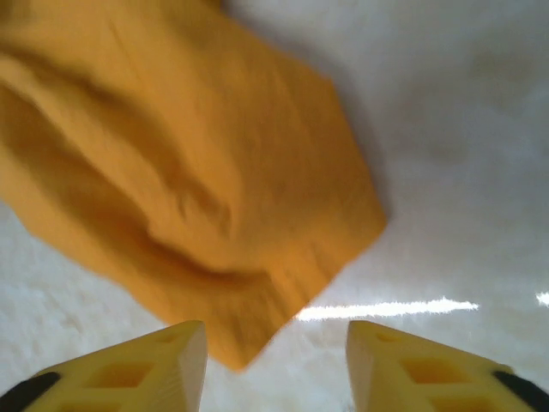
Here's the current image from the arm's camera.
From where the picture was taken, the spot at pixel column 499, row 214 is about thirteen centimetres away.
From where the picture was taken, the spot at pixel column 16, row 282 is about twenty-eight centimetres away.
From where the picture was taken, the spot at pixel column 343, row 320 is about sixteen centimetres away.
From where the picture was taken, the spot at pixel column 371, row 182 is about fifteen centimetres away.
